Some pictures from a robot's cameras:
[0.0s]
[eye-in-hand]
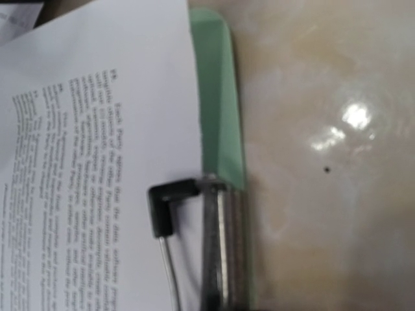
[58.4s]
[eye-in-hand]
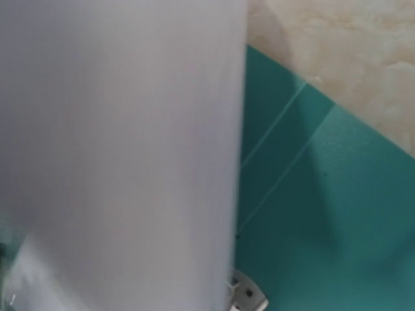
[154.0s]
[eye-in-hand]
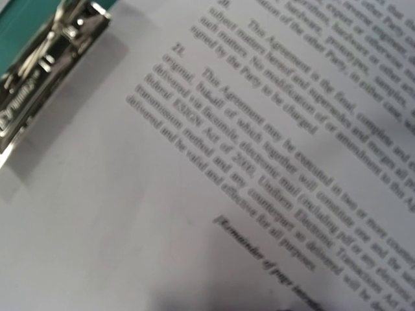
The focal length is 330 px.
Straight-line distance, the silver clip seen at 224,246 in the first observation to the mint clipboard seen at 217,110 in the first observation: 4.4 centimetres.
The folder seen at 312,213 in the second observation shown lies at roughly 18.2 centimetres from the camera.
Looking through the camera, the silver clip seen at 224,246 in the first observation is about 9.3 centimetres away.
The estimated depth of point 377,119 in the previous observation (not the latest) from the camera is 18.4 centimetres.
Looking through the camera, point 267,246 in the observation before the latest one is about 18.5 centimetres away.
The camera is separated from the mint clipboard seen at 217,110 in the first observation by 10.9 centimetres.
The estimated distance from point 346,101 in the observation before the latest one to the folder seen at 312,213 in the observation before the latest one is 6.8 centimetres.
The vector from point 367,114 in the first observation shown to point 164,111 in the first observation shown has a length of 6.9 centimetres.
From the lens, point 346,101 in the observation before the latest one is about 19.1 centimetres away.
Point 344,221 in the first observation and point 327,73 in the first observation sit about 4.3 centimetres from each other.
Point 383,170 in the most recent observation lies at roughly 9.2 centimetres from the camera.
